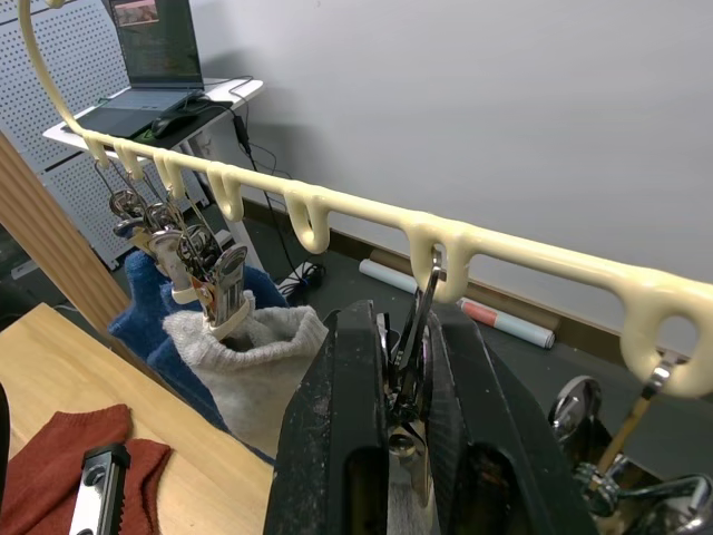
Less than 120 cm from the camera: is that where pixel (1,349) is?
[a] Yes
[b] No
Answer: [a]
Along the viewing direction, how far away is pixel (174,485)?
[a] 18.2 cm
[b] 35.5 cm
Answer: [b]
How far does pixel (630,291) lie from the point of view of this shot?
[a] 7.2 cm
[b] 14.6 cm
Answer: [a]
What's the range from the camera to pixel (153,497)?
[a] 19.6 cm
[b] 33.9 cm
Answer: [b]
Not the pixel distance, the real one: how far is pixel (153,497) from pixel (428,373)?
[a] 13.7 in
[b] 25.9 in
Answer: [a]
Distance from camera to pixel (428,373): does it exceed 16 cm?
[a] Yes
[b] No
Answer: [b]
